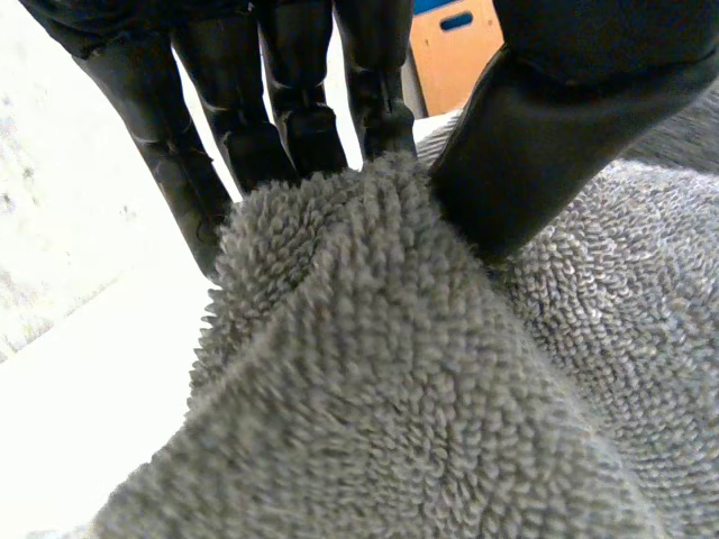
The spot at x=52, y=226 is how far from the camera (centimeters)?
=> 53.5 centimeters.
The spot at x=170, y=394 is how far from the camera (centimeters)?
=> 34.3 centimeters.
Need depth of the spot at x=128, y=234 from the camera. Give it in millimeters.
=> 613 millimeters.
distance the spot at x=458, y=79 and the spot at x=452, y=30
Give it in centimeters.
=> 12.5 centimeters.
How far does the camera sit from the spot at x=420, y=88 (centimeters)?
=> 134.0 centimeters.
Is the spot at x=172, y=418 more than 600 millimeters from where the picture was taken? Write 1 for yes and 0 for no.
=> 0
